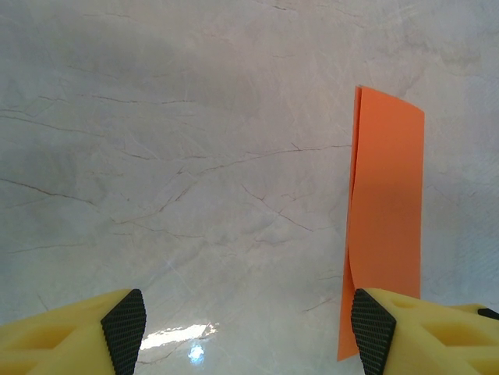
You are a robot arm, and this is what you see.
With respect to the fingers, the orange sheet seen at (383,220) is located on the right.
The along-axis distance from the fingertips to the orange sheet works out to thirteen centimetres.
